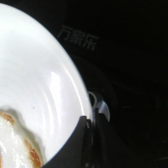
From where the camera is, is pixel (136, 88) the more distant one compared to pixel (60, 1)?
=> No.
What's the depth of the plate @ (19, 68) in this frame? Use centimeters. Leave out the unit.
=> 15.1
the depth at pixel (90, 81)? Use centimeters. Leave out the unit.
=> 18.3
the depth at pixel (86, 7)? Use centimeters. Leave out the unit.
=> 19.1
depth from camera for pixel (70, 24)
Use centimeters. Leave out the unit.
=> 19.5
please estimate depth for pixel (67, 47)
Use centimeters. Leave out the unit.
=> 19.3
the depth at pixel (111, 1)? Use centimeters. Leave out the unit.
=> 18.3
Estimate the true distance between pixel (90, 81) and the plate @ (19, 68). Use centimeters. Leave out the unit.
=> 6.7
